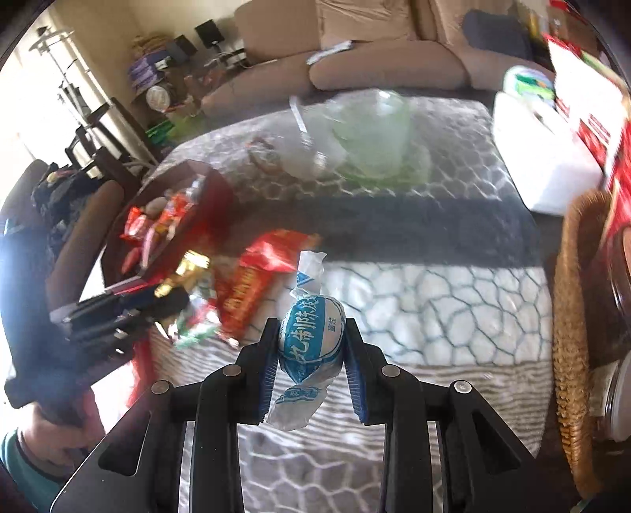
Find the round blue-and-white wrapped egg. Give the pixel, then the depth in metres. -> (312, 339), 0.100 m
